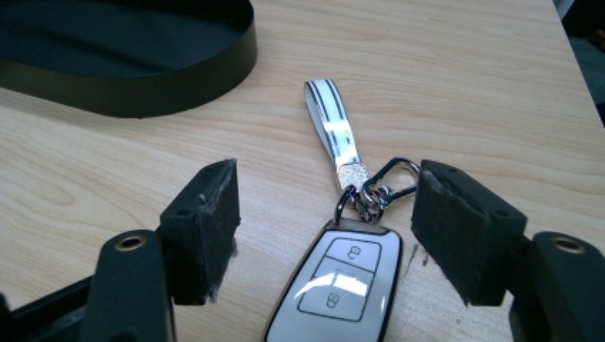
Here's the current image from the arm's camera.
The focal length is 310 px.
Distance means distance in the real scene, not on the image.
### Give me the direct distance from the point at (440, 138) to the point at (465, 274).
13.3 centimetres

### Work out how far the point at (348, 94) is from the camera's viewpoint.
22.1 centimetres

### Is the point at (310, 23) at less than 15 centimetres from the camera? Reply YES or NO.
NO

